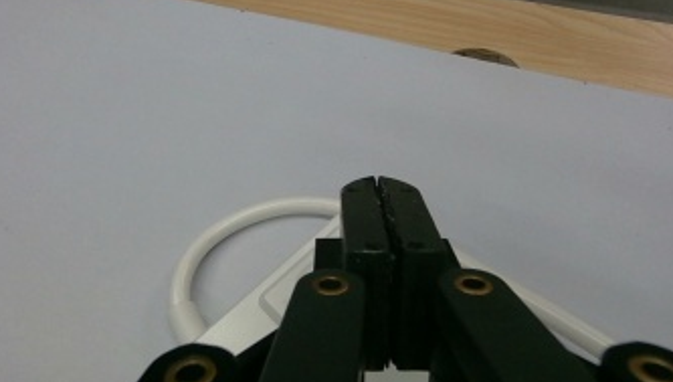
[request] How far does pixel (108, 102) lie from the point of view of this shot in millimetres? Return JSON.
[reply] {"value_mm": 236}
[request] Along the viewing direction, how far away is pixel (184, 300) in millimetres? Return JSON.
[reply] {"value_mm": 157}
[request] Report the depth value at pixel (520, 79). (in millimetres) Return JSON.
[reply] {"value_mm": 221}
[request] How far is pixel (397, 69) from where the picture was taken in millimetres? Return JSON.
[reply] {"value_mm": 233}
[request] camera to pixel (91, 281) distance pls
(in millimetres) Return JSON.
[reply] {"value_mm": 171}
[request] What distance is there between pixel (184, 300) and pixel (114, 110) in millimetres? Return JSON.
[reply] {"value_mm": 128}
